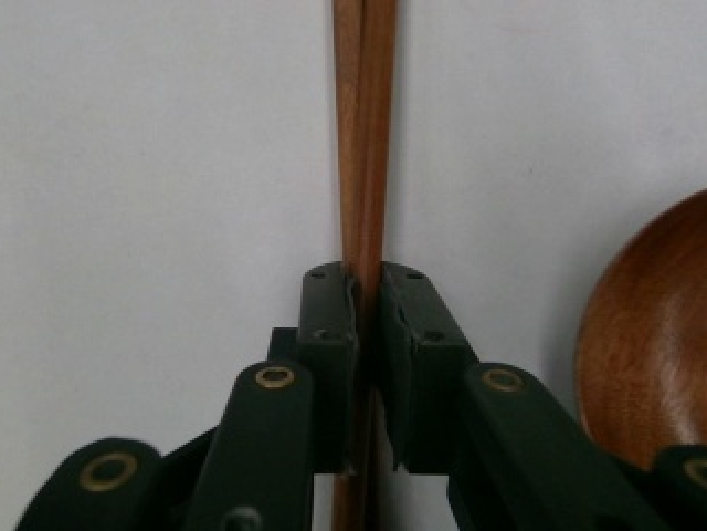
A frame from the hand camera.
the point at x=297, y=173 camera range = 0.114 meters.
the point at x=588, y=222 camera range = 0.116 meters.
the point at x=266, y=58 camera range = 0.120 meters.
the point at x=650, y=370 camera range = 0.100 meters.
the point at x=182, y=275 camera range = 0.108 meters.
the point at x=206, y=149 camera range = 0.114 meters.
